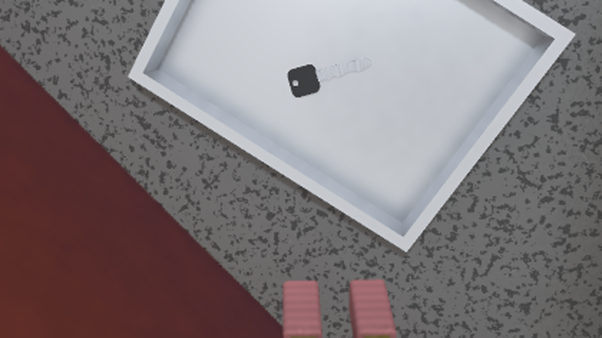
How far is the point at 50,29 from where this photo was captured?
386 millimetres

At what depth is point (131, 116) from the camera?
396 millimetres

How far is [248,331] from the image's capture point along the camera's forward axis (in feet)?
3.39

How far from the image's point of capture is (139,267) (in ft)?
3.03

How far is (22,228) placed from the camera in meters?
0.78

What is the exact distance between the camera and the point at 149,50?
1.162 ft

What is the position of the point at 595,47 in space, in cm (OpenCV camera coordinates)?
(16.8, -6.9, 34.5)

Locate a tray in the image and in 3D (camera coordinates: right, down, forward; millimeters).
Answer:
(334, 15), at (20, -93, 356)

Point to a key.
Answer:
(314,76)

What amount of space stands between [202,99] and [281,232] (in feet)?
0.35

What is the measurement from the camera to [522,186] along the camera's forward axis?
0.37 metres

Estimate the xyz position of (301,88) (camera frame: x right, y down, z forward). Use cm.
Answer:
(0.0, -5.1, 36.9)

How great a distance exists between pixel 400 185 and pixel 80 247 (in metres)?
0.62

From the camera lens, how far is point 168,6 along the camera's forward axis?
1.131 feet
